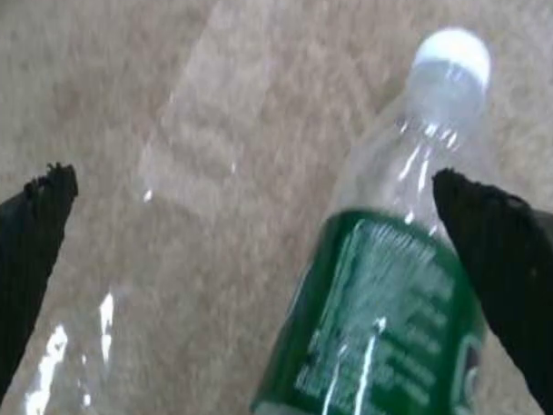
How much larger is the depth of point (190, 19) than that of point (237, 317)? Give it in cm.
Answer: 6.8 centimetres
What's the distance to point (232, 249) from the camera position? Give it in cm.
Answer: 20.5 centimetres
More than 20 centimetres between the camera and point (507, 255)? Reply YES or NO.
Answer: NO
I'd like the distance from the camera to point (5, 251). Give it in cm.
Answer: 8.4 centimetres
